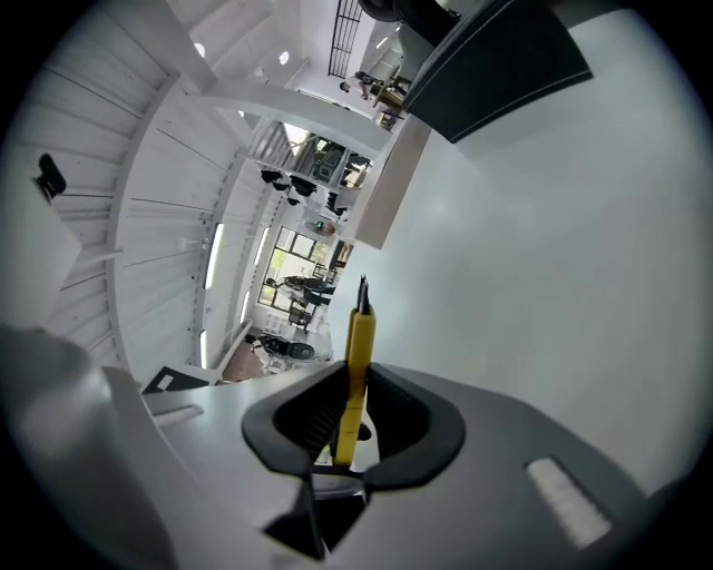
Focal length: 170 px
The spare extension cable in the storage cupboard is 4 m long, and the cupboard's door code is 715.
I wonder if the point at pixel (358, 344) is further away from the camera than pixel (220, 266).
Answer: no
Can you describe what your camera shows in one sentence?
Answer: A gripper holds a slim tool over a pale, smooth surface in a bright workshop-like room with white walls and furniture in the background.
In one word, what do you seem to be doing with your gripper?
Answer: Holding
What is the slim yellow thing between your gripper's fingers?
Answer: It is a slim yellow tool with a dark, pointed tip.
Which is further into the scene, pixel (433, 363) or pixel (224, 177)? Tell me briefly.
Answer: Farther: pixel (224, 177)
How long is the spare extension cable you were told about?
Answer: 4 m long
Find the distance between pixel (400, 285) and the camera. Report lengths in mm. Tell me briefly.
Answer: It's 217 mm away.
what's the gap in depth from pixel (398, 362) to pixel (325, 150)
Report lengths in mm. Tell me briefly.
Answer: Something like 1213 mm.
